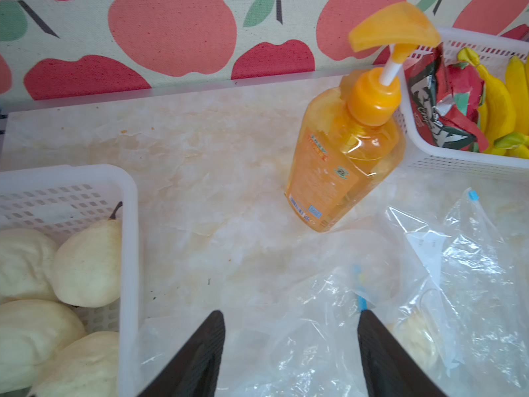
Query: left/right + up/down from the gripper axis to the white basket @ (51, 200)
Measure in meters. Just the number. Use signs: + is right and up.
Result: (-0.261, -0.026)
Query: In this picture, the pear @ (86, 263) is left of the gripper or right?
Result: left
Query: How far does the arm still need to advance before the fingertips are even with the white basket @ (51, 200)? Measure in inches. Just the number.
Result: 5.9
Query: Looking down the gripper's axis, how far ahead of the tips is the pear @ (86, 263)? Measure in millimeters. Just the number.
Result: 105
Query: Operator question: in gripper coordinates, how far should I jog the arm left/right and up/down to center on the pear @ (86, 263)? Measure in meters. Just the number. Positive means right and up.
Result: (-0.205, -0.069)
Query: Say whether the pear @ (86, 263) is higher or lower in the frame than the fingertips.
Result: higher
